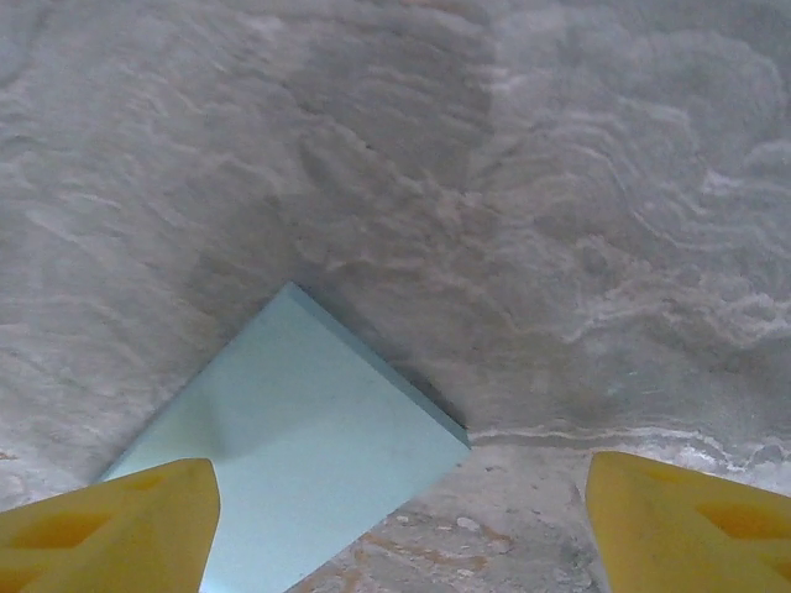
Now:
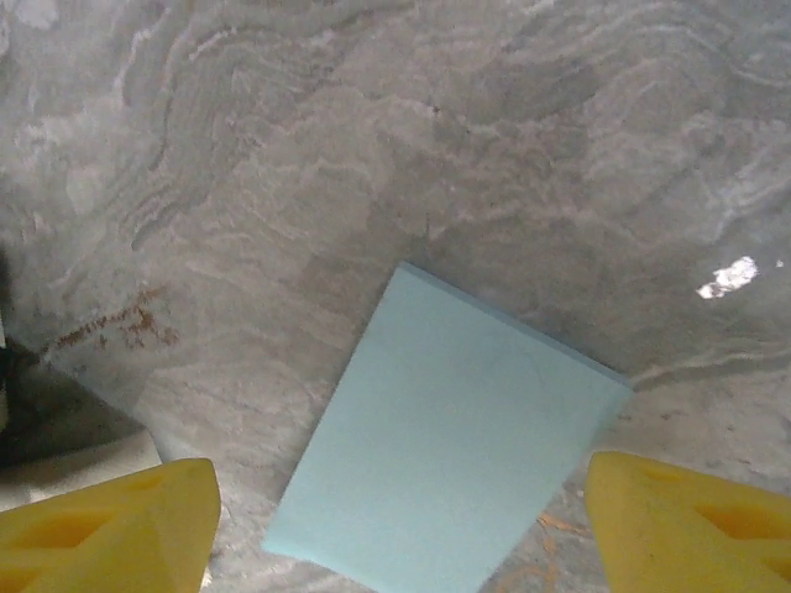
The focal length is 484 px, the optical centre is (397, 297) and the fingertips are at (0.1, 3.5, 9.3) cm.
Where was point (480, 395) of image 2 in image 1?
[334, 425]
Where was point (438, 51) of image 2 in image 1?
[387, 89]
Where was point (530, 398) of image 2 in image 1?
[381, 436]
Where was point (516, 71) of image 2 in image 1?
[456, 139]
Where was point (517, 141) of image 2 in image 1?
[437, 205]
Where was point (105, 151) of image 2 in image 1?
out of view
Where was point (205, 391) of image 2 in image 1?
[22, 356]
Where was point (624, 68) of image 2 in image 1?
[550, 174]
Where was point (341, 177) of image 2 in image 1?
[248, 179]
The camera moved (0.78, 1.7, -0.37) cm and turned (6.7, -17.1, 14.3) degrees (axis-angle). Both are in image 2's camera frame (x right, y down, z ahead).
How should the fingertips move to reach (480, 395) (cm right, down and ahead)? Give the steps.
In image 1: (334, 425)
Lens distortion: small
With the camera's turn undone = (334, 425) rotated by (-6.7, 17.1, -14.3) degrees = (522, 484)
Shift in y = 484 - 395 = 89 px
Pixels from centre = 484 - 297 = 187 px
Depth = (focal length * move down - pixels from centre * move ahead) / shift = (484 * 1.7 - 187 * (-0.37)) / 89 = (822.8 - (-69.19)) / 89 = 891.99 / 89 = 10.0 cm
Right of the camera = (x - centre x) * depth / focal length = (480 - 397) * 10.0 / 484 = 1.7 cm
Down from the camera = (y - centre y) * depth / focal length = (395 - 297) * 10.0 / 484 = 2.0 cm
Offset = (right, down, depth) - fingertips = (1.7, 2.0, 10.0) - (0.1, 3.5, 9.3) = (1.6, -1.5, 0.7) cm
If I closed now, would that point be between the fingertips? maybe
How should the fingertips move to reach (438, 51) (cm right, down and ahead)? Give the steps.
In image 1: (387, 89)
Lens distortion: small
With the camera's turn undone = (387, 89) rotated by (-6.7, 17.1, -14.3) degrees = (487, 140)
Shift in y = 140 - 51 = 89 px
Pixels from centre = 140 - 297 = -157 px
Depth = (focal length * move down - pixels from centre * move ahead) / shift = (484 * 1.7 - (-157) * (-0.37)) / 89 = (822.8 - 58.09) / 89 = 764.71 / 89 = 8.6 cm
Right of the camera = (x - centre x) * depth / focal length = (438 - 397) * 8.6 / 484 = 0.7 cm
Down from the camera = (y - centre y) * depth / focal length = (51 - 297) * 8.6 / 484 = -4.4 cm
Offset = (right, down, depth) - fingertips = (0.7, -4.4, 8.6) - (0.1, 3.5, 9.3) = (0.6, -7.9, -0.7) cm
If I closed now, would that point be between the fingertips? no
